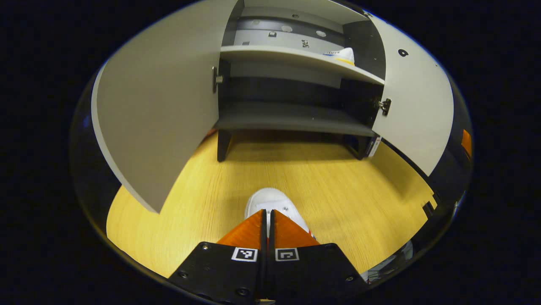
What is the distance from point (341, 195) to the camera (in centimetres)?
26.0

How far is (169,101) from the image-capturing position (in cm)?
9.0

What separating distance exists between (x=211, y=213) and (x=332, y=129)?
0.326 m

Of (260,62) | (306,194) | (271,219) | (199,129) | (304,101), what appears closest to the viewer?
(271,219)

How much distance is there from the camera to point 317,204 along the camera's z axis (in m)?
0.243

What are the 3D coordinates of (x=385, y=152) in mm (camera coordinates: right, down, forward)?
(511, -3, 434)

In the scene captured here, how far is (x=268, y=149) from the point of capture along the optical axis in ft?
1.300

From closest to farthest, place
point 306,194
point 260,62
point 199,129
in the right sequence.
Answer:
point 199,129 < point 306,194 < point 260,62

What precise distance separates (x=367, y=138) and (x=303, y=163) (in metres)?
0.234

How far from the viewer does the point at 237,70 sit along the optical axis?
1.293 feet

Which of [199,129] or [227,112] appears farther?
[227,112]

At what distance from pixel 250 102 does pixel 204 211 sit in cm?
41.6

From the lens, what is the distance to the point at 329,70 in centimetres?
32.3

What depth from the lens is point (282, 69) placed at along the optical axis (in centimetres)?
40.4

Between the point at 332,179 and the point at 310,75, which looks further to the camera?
the point at 310,75

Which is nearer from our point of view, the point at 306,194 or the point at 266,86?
the point at 306,194

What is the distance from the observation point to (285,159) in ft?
1.186

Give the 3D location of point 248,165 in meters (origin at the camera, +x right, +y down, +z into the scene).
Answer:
(-0.055, 0.035, 0.330)

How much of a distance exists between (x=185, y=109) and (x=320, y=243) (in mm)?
297

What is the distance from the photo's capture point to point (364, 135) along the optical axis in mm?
303

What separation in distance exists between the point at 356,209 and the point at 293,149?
0.266 meters

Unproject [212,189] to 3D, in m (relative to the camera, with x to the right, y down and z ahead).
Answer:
(-0.121, 0.087, 0.257)

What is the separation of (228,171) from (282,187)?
0.133 m
